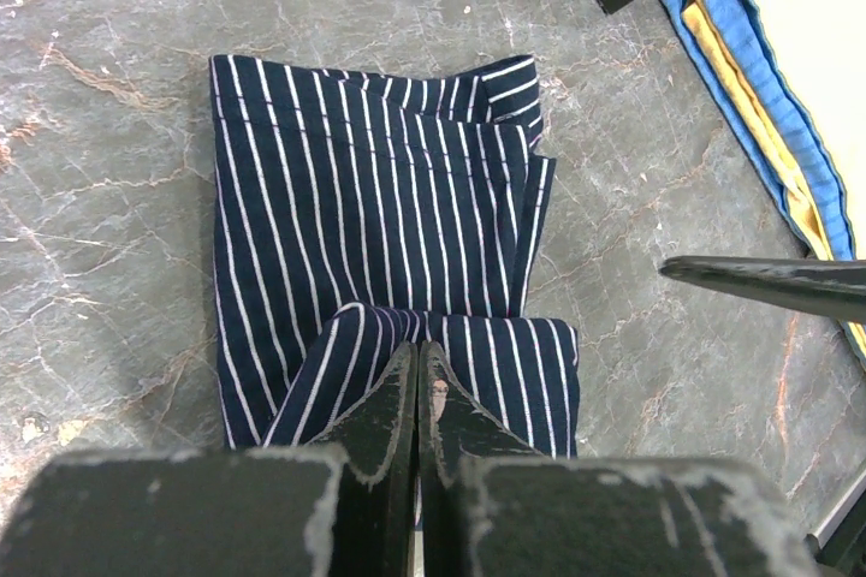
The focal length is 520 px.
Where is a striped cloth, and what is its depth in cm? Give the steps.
Location: (384, 177)
Endpoints: (214, 255), (533, 255)
Size in the image = 533 - 214 = 319 px
True size: about 9.9 cm
Depth = focal length * true size / size in the image = 520 * 9.9 / 319 = 16.1 cm
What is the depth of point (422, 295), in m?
0.163
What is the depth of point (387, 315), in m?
0.140
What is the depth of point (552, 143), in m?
0.210
